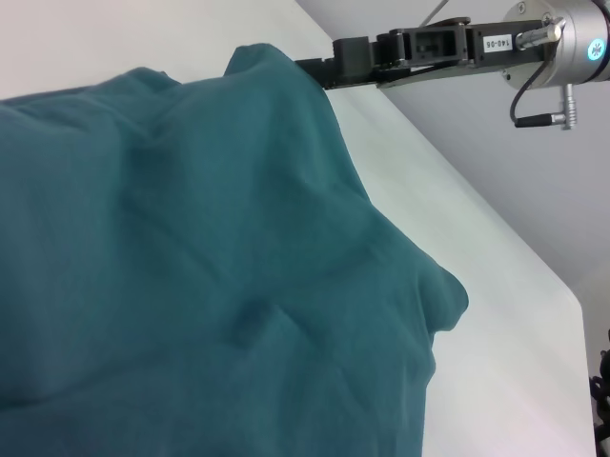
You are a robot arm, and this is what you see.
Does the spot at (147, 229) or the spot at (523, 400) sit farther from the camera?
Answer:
The spot at (523, 400)
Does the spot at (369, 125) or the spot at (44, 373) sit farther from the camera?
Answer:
The spot at (369, 125)
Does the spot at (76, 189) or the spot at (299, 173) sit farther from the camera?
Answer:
The spot at (299, 173)
